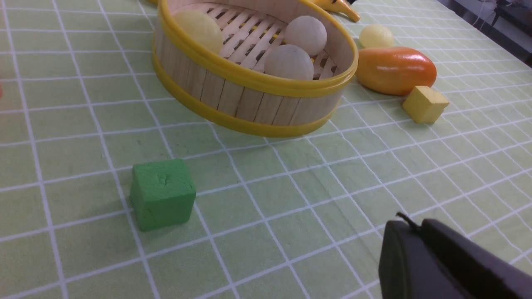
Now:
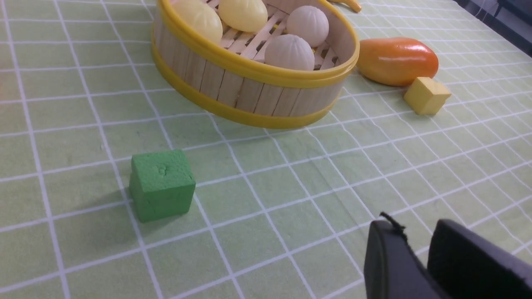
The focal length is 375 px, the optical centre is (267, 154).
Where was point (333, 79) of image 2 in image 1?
[332, 88]
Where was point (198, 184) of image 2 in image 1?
[198, 193]
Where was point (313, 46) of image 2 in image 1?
[312, 56]
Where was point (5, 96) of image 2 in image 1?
[7, 105]
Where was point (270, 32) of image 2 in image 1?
[269, 42]
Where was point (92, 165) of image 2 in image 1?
[92, 174]
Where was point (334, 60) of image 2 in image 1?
[333, 69]
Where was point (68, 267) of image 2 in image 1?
[69, 277]
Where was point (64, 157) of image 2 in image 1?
[65, 166]
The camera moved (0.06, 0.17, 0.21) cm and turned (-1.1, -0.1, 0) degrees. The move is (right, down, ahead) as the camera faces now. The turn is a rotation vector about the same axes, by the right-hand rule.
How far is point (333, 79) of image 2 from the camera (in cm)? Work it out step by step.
Same point in image 1: (332, 88)
Lens distortion: small
With the camera's turn undone = (332, 88) rotated by (1.1, 0.1, 0) degrees = (333, 81)
Shift in y = 81 - 79 = 2 px, too small to triangulate
Depth by eye ≈ 36.2 cm
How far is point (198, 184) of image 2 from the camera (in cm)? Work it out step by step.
Same point in image 1: (198, 193)
Lens distortion: small
With the camera's turn undone = (198, 193) rotated by (1.1, 0.1, 0) degrees = (199, 186)
Shift in y = 186 - 184 = 2 px, too small to triangulate
Depth by eye ≈ 29.6 cm
